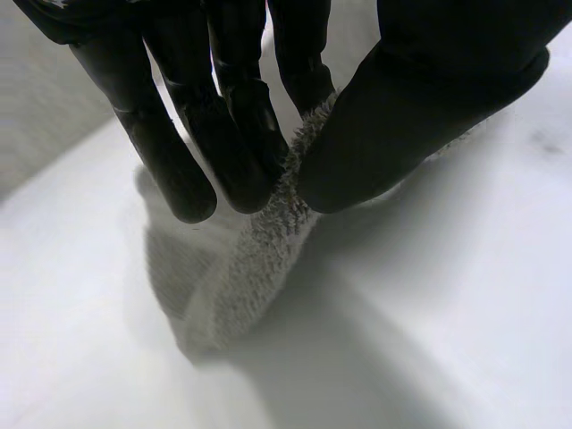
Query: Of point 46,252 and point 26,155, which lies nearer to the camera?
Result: point 46,252
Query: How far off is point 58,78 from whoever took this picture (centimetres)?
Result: roughly 62.5 centimeters
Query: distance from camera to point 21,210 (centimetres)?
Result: roughly 58.7 centimeters
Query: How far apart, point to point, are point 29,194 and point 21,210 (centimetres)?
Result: roughly 5.3 centimeters
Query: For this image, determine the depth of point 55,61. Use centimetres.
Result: roughly 61.3 centimeters
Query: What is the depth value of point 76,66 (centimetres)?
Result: roughly 63.1 centimeters
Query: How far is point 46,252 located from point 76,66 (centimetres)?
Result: roughly 38.0 centimeters
